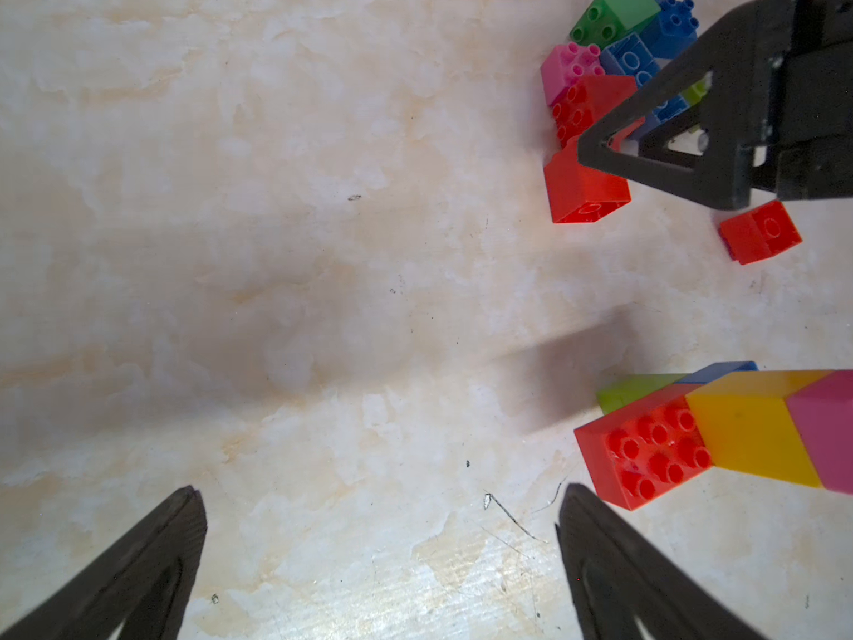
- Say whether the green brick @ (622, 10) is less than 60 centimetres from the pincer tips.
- Yep
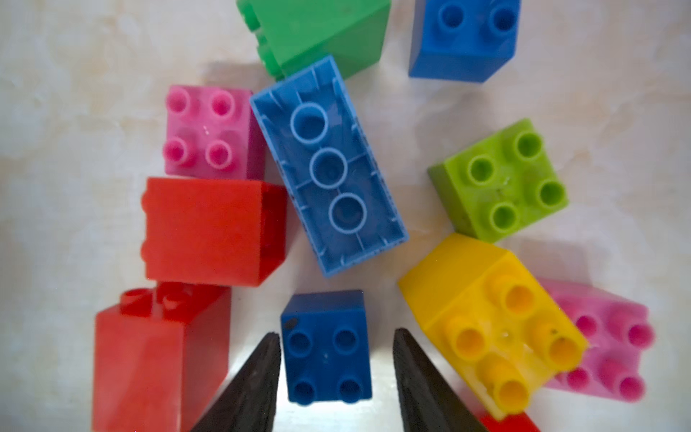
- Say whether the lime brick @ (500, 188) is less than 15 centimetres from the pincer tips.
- Yep
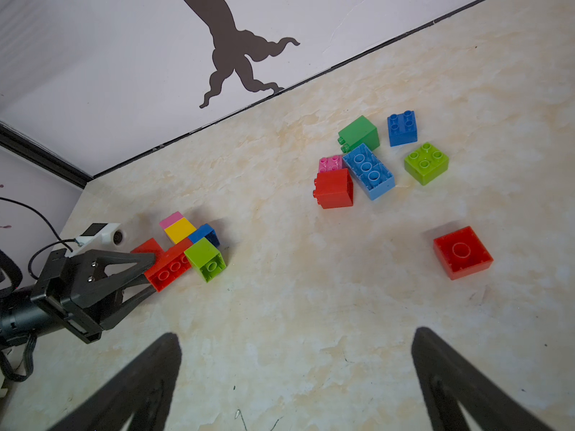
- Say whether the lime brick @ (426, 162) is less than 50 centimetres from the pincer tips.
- Yep
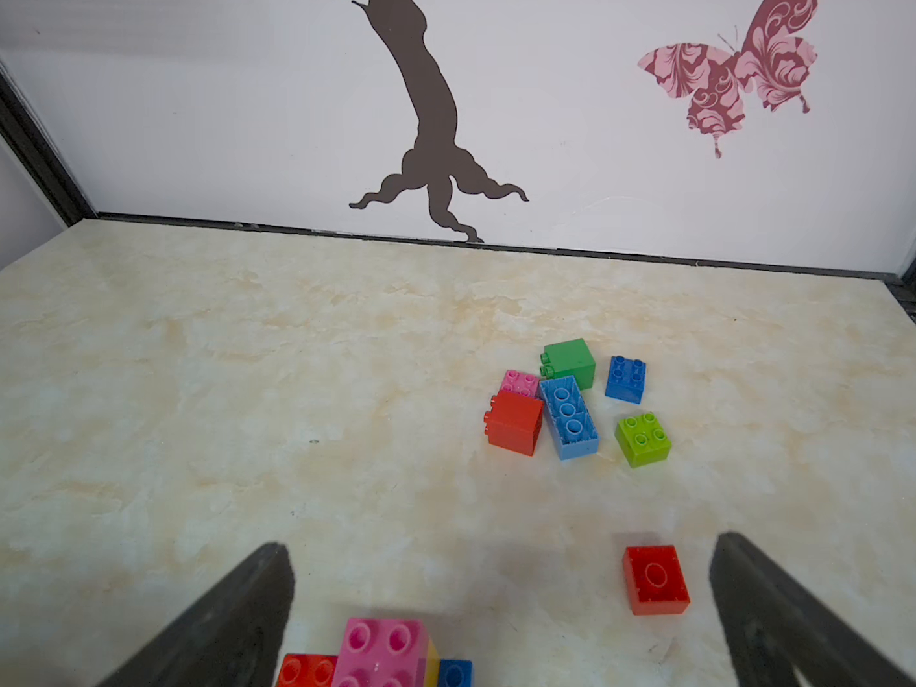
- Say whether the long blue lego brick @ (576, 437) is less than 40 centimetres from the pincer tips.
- Yep
